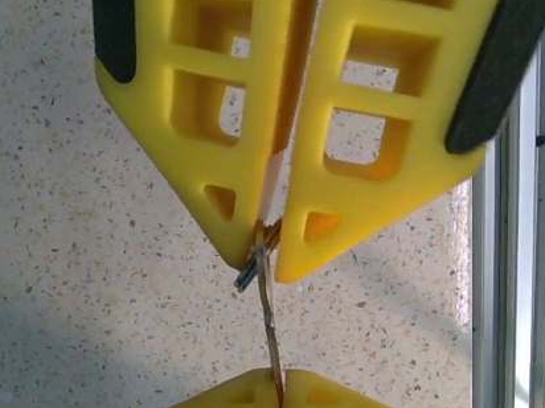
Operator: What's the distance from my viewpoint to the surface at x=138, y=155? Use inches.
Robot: Around 11.1 in.
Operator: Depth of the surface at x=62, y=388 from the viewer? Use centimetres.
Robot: Around 30.9 cm.
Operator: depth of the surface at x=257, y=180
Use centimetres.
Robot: Around 7.3 cm.
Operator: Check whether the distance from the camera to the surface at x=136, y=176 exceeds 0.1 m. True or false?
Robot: True.
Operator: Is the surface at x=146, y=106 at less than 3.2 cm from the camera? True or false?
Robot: False.
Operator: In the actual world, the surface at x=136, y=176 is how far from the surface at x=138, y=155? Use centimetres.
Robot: Around 1.2 cm.
